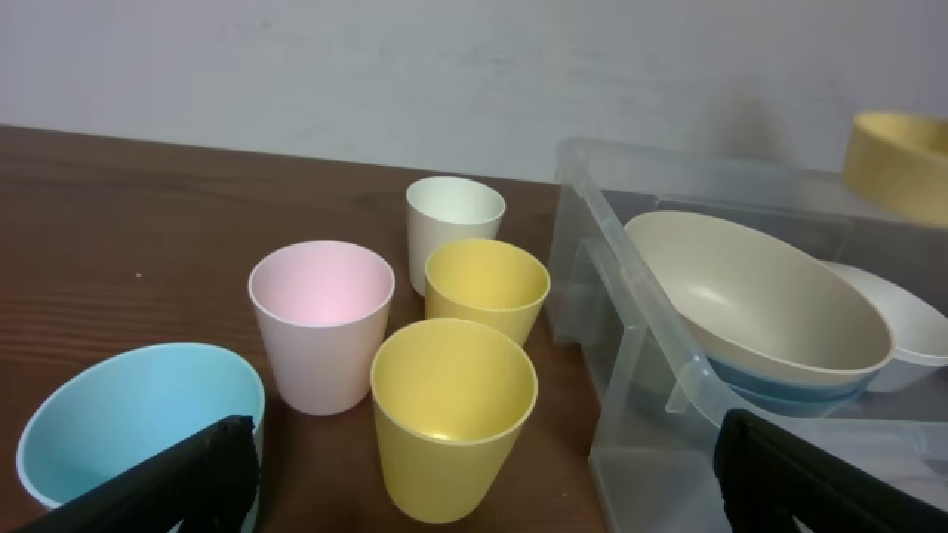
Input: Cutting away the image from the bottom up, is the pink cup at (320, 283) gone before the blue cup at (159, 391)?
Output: no
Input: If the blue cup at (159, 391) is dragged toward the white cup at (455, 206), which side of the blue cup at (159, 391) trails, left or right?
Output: left
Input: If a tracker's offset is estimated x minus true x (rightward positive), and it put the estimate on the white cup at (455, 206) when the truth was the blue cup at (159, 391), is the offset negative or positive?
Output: positive
